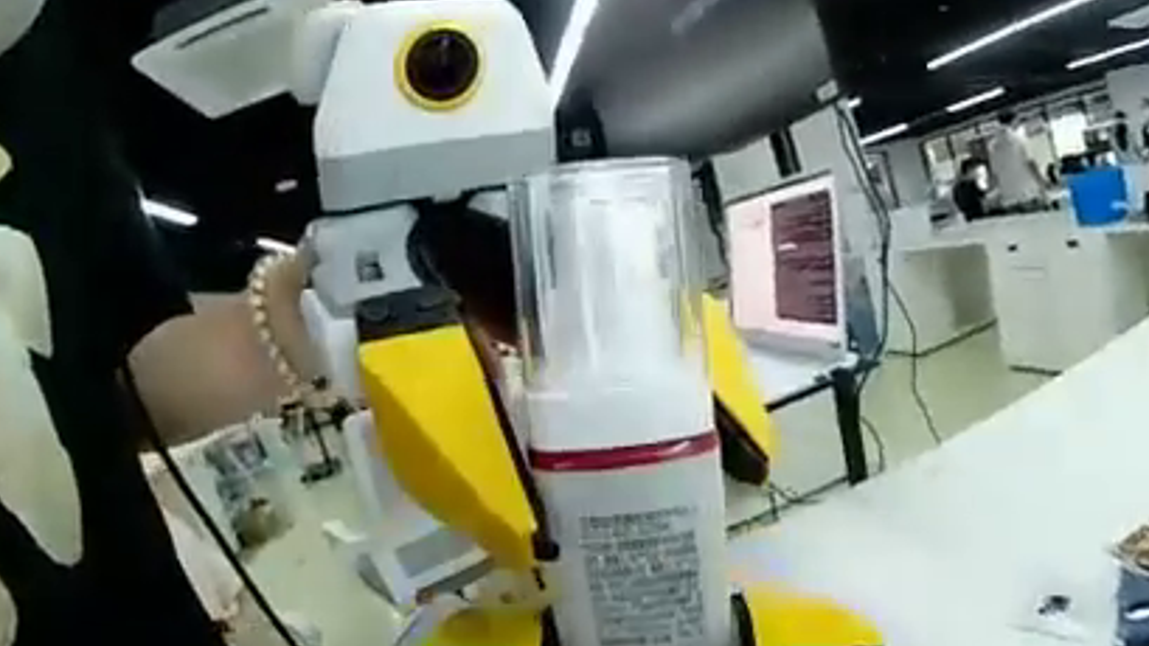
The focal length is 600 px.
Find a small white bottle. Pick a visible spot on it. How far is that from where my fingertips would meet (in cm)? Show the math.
Where the fingertips would meet: pixel (698, 578), depth ≈ 12.8 cm
Small white bottle: pixel (622, 447), depth ≈ 8.2 cm
Forward = object depth - fingertip depth = 8.2 - 12.8 = -4.6 cm
Right of the fingertips ≈ -1.5 cm
Down from the fingertips ≈ -4.0 cm
Total distance = √(forward² + right² + down²) = √((-4.6)² + (-1.5)² + (-4.0)²) = 6.3 cm
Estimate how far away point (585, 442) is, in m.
0.08
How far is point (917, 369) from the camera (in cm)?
339.6
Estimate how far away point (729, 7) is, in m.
0.64
